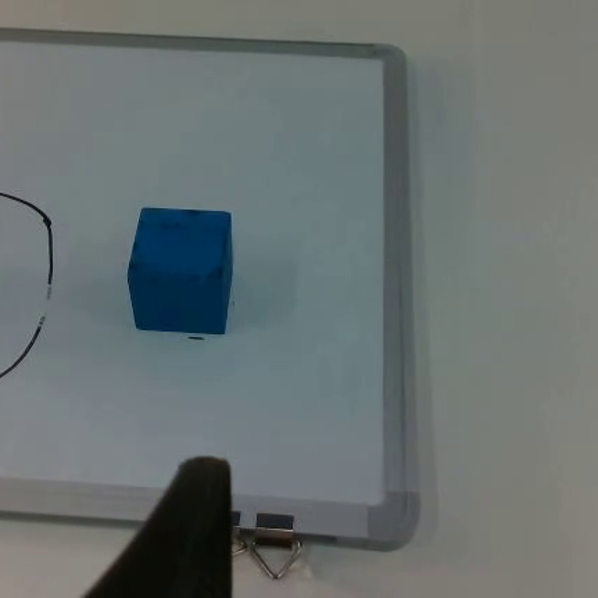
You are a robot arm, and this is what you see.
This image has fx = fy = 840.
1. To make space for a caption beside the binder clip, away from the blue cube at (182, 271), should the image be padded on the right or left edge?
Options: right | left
right
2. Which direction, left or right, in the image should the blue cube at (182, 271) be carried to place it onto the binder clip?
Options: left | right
right
